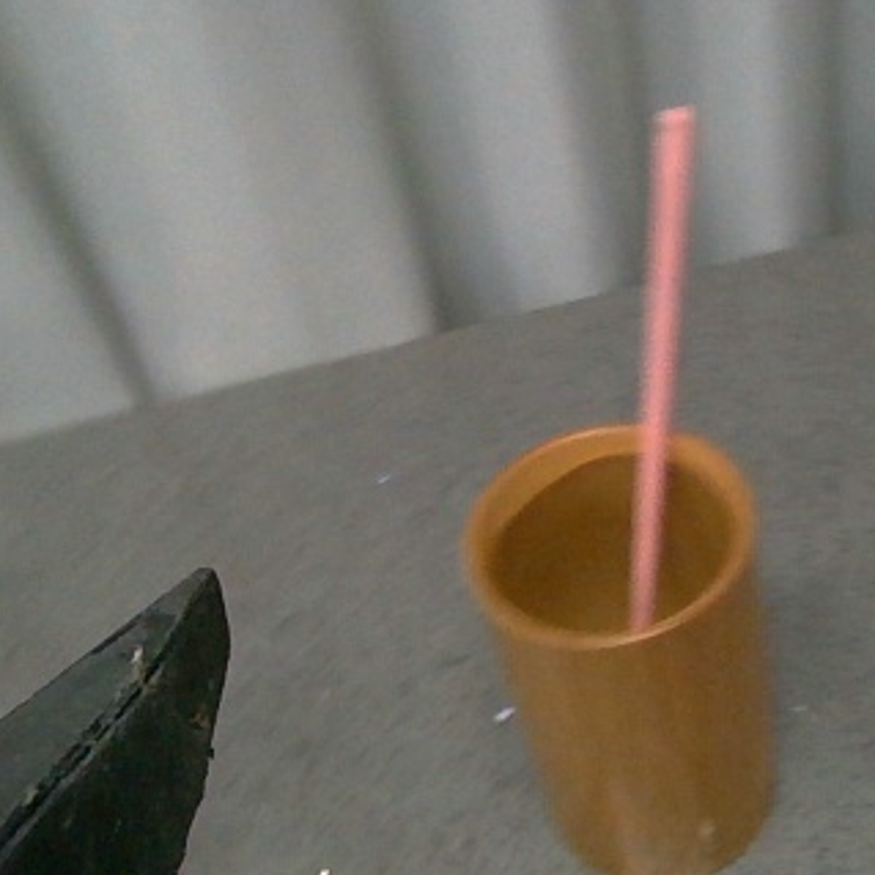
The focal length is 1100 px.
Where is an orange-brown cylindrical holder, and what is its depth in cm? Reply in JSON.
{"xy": [648, 725], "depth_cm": 29.0}
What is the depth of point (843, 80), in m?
0.632
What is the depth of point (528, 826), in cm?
37.1
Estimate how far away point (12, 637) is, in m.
0.469
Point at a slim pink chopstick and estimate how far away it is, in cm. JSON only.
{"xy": [670, 149], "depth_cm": 25.8}
